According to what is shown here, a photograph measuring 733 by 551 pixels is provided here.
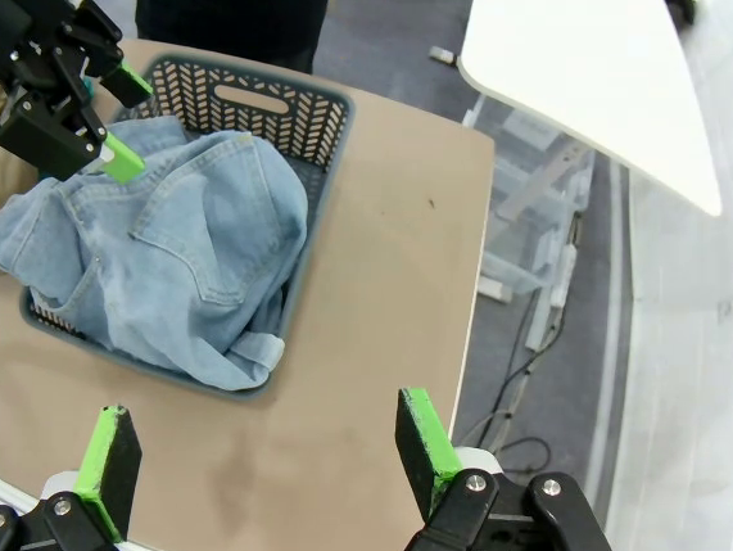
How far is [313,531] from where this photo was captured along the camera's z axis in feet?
1.32

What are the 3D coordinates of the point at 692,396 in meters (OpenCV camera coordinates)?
(0.963, 0.345, 1.107)

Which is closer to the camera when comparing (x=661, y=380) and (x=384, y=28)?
(x=661, y=380)

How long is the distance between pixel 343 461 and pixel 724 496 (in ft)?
3.54

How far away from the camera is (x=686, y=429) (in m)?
1.08

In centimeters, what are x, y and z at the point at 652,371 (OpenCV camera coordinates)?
(95.8, 31.3, 133.6)

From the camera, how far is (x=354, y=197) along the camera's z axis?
53.4 cm

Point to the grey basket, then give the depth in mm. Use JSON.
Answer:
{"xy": [259, 104], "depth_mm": 466}

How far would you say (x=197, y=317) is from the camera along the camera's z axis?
305 mm

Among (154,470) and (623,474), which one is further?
(623,474)

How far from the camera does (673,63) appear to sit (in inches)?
34.66

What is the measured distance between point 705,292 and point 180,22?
1.52 m

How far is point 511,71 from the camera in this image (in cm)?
69.3

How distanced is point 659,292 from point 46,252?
1714mm

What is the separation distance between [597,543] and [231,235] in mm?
328

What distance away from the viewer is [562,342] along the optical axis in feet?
4.97

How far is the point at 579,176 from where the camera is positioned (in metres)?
1.68

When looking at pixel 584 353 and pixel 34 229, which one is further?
pixel 584 353
